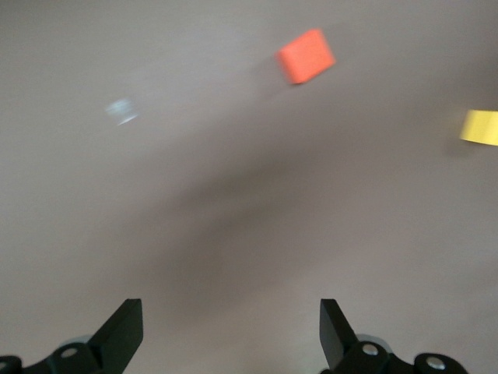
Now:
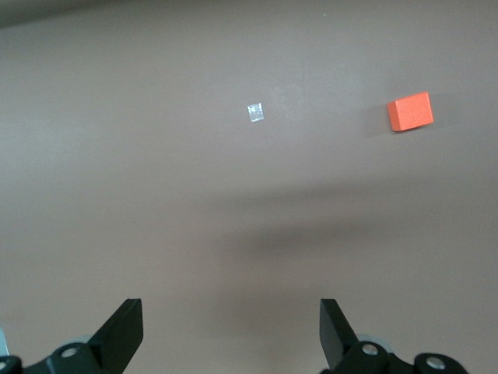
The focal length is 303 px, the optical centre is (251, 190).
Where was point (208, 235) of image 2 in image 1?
[126, 272]
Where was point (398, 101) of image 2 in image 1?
[288, 48]
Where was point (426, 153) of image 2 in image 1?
[336, 99]
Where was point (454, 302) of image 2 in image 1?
[403, 241]
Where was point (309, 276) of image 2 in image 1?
[256, 272]
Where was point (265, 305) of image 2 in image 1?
[221, 317]
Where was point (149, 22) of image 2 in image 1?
out of view
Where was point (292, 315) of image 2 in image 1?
[252, 316]
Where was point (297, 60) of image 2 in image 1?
[149, 26]
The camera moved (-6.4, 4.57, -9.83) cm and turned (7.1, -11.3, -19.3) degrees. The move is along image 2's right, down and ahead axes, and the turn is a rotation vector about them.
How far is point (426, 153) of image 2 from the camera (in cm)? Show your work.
Same point in image 1: (336, 99)
Lens distortion: small
With the camera's turn undone = (336, 99) rotated by (-7.1, 11.3, 19.3) degrees = (423, 177)
Shift in y = 177 − 153 = 24 px
Pixels from centre = 177 − 190 = -13 px
Depth = (focal length × move down − pixels from centre × move ahead) / shift = (303 × 4.57 − (-13) × (-9.83)) / 24 = (1384.71 − 127.79) / 24 = 1256.92 / 24 = 52.4 cm
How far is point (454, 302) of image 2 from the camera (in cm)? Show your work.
Same point in image 1: (403, 241)
Lens distortion: small
With the camera's turn undone = (403, 241) rotated by (-7.1, 11.3, 19.3) degrees = (457, 357)
Shift in y = 357 − 302 = 55 px
Pixels from centre = 357 − 190 = 167 px
Depth = (focal length × move down − pixels from centre × move ahead) / shift = (303 × 4.57 − 167 × (-9.83)) / 55 = (1384.71 − (-1641.61)) / 55 = 3026.32 / 55 = 55.0 cm
